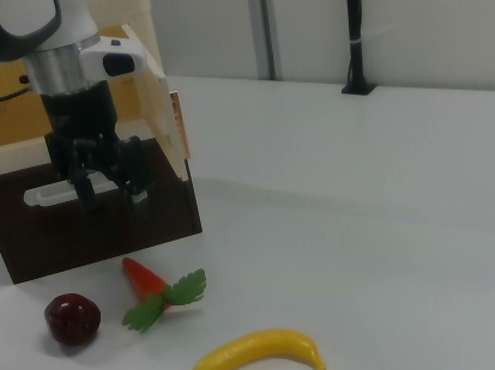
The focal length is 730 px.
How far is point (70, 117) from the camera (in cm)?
79.9
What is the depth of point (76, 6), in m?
0.758
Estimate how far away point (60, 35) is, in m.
0.753
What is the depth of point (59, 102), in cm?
79.5
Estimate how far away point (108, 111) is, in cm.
82.0
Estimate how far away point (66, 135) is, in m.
0.813
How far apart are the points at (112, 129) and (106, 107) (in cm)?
2.7
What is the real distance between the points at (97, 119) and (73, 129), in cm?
2.9
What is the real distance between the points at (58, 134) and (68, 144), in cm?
4.3
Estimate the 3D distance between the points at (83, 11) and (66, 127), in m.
0.126
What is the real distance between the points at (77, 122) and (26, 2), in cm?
15.1
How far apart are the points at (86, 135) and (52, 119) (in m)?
0.044
